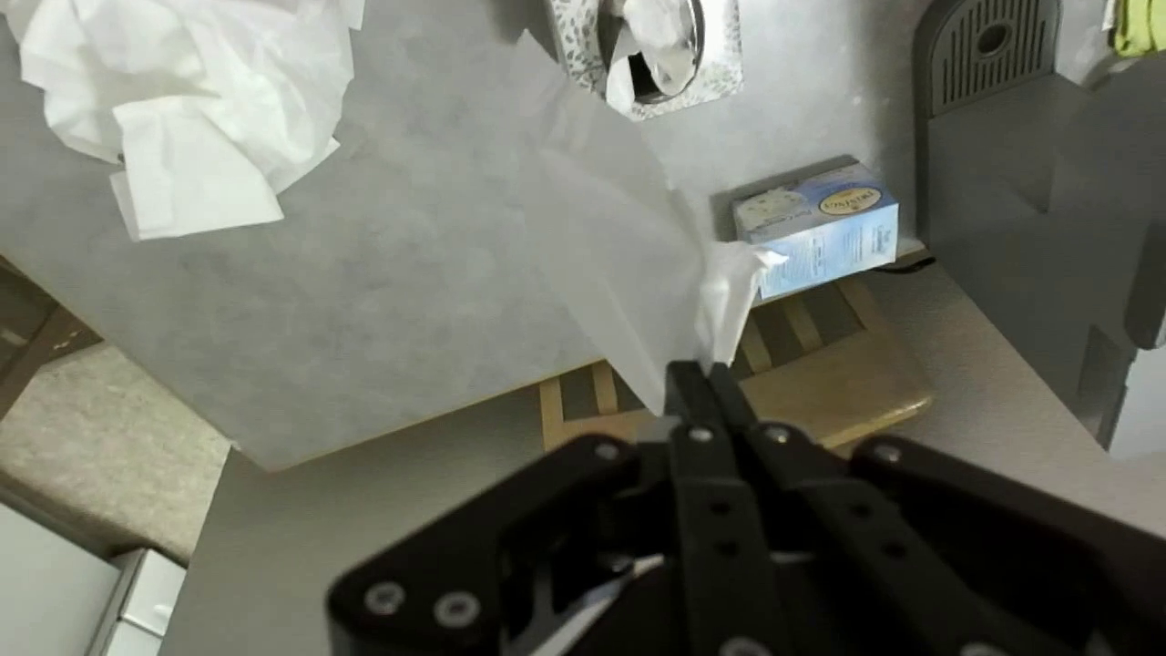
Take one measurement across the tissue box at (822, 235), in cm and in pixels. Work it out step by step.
Actual span ≈ 9.8 cm
Edge pixels: (805, 180), (836, 278)
Apparent span = √((836 - 805)² + (278 - 180)²) = 103 px
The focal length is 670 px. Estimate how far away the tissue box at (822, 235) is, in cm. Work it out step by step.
Depth = focal length × actual span / apparent span = 670 × 9.8 / 103 = 63.7 cm
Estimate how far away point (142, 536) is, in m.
2.351
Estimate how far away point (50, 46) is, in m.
0.452
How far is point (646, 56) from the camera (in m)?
0.435
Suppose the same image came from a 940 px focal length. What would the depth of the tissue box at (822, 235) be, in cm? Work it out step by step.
Depth = focal length × actual span / apparent span = 940 × 9.8 / 103 = 89.4 cm
